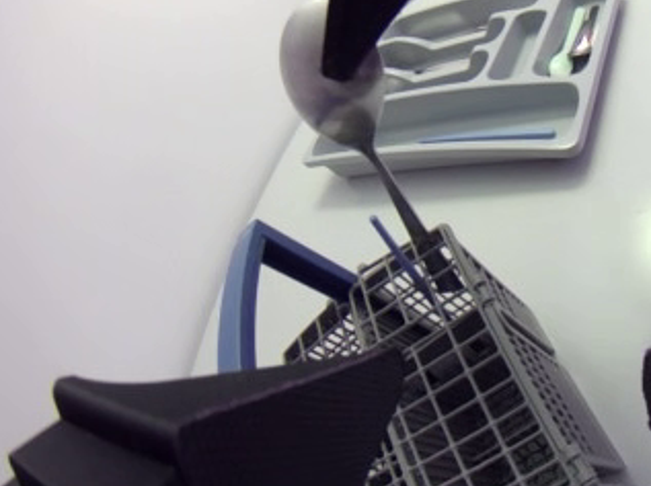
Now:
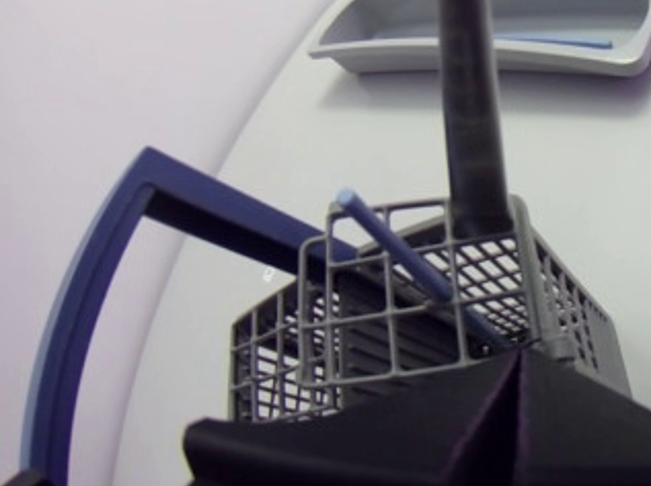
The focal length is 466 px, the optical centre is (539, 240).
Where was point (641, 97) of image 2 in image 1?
[583, 170]
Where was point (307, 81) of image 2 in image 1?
[300, 187]
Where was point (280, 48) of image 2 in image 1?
[264, 159]
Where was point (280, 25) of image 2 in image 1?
[262, 138]
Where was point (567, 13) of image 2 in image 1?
[517, 110]
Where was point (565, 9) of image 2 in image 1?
[514, 107]
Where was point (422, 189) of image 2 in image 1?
hidden
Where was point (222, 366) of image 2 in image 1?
hidden
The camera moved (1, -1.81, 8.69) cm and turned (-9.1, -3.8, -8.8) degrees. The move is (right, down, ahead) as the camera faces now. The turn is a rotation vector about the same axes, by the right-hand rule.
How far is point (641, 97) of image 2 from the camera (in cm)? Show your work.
Same point in image 1: (583, 170)
Lens distortion: too large to triangulate
Estimated depth ≈ 29.3 cm
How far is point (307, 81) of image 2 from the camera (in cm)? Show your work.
Same point in image 1: (300, 187)
Lens distortion: too large to triangulate
Estimated depth ≈ 51.6 cm
